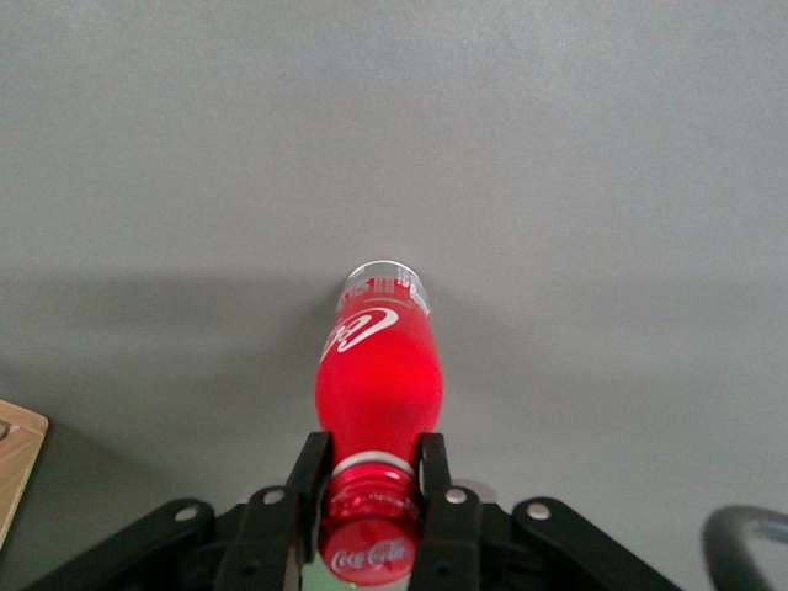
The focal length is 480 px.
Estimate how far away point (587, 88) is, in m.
0.263
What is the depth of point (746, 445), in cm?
35.1
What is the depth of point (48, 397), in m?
0.298
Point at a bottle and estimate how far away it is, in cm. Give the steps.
Position in the image: (378, 387)
Opposite edges: (321, 423), (436, 423)
Size in the image = 436 − 321 = 115 px
Physical size ≈ 3.8 cm
Distance = focal length × physical size ÷ size in the image = 480 × 3.8 ÷ 115 = 15.9 cm
